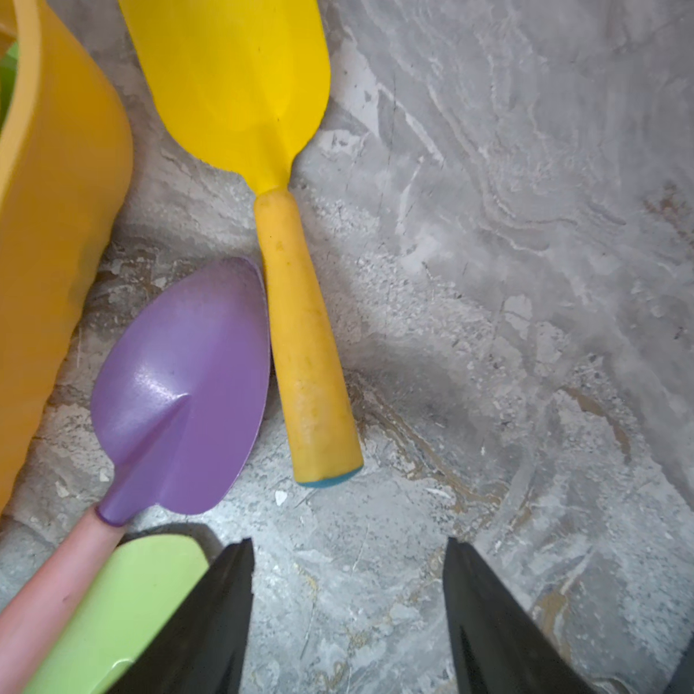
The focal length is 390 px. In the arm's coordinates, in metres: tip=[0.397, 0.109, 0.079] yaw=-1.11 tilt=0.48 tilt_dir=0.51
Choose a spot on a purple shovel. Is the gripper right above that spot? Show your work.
Purple shovel: at (179, 391)
Going straight down, the gripper lands at: (358, 472)
Error right in the picture ≈ -0.073 m
Error up in the picture ≈ 0.032 m
Picture right, in the arm's axes = (cos(yaw), sin(yaw)) = (cos(-1.11), sin(-1.11)) = (0.445, -0.896)
Picture up, in the arm's axes = (-sin(yaw), cos(yaw)) = (0.896, 0.445)
Move = error right × picture right + error up × picture up = -0.073 × (0.445, -0.896) + 0.032 × (0.896, 0.445) = (-0.004, 0.080) m
New position = tip + move = (0.397, 0.109) + (-0.004, 0.080) = (0.393, 0.189) m
Distance to move = √((-0.004)² + 0.080²) = 0.080 m
Lined up (within 0.02 m)? 0.080 ≥ 0.02, so no
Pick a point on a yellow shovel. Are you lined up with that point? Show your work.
Yellow shovel: at (233, 59)
Going straight down, the gripper lands at: (358, 472)
Error right in the picture ≈ -0.050 m
Error up in the picture ≈ 0.155 m
Picture right, in the arm's axes = (cos(yaw), sin(yaw)) = (cos(-1.11), sin(-1.11)) = (0.445, -0.896)
Picture up, in the arm's axes = (-sin(yaw), cos(yaw)) = (0.896, 0.445)
Move = error right × picture right + error up × picture up = -0.050 × (0.445, -0.896) + 0.155 × (0.896, 0.445) = (0.117, 0.114) m
New position = tip + move = (0.397, 0.109) + (0.117, 0.114) = (0.514, 0.223) m
Distance to move = √(0.117² + 0.114²) = 0.163 m
Lined up (within 0.02 m)? 0.163 ≥ 0.02, so no
